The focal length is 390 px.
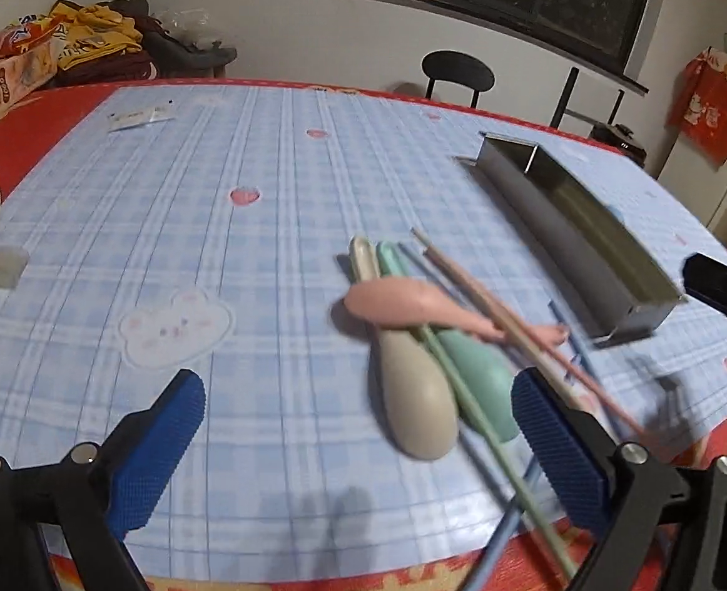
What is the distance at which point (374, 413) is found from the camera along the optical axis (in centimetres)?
18.6

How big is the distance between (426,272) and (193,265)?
15.9 centimetres

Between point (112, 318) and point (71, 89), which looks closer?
point (112, 318)

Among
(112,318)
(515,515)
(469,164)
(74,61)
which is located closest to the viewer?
(515,515)

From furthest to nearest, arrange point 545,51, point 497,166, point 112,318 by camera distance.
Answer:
point 545,51 > point 497,166 > point 112,318

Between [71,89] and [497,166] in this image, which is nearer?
[497,166]

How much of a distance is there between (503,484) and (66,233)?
32.7 centimetres

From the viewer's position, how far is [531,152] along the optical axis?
437 mm

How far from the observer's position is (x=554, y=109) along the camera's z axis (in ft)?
4.635

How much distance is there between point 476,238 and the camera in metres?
0.315

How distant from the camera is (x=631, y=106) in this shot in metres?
1.422

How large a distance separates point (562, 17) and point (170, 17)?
1570mm

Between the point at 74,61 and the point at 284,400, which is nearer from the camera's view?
the point at 284,400

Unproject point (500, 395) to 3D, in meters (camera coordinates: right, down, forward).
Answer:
(0.071, 0.053, 0.188)

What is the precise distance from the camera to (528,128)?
63.4 centimetres

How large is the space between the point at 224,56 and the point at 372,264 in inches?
38.82

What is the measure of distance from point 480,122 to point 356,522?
615mm

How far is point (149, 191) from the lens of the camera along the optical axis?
0.277 m

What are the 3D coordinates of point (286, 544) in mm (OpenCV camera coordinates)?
(-31, 103, 132)

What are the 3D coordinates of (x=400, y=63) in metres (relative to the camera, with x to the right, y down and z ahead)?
(0.136, -0.821, 1.192)

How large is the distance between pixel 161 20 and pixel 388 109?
79.2 cm

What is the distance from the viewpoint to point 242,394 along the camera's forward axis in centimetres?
17.8

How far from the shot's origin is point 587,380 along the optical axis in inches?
7.92
